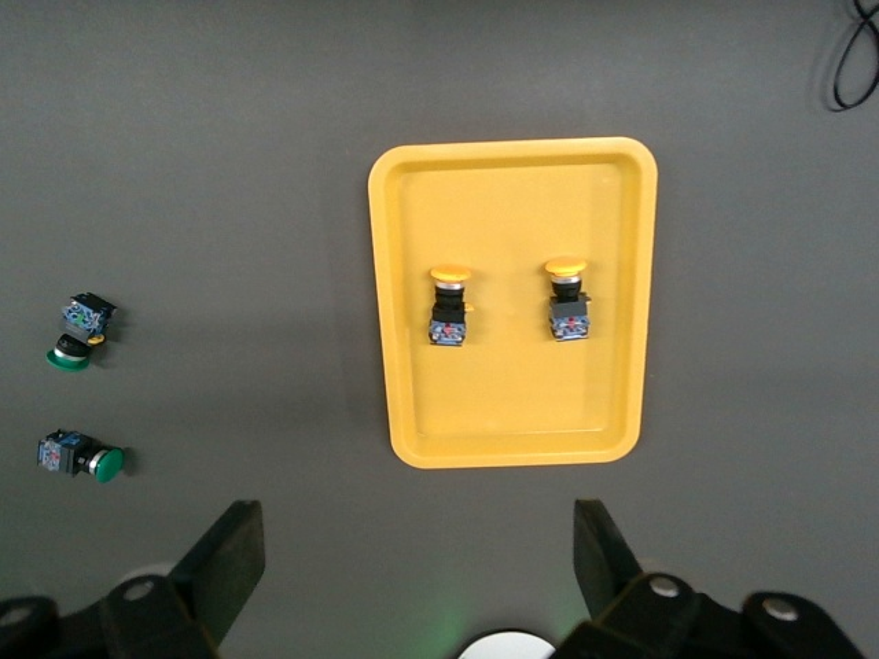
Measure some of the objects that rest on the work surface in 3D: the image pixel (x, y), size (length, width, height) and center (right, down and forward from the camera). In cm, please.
- small toy with green top: [87, 317]; [8.0, 4.1, 3.3]; [-37.5, 0.3, 56.0] cm
- yellow tray: [512, 394]; [33.2, 26.3, 3.1]; [7.4, -1.5, 54.2] cm

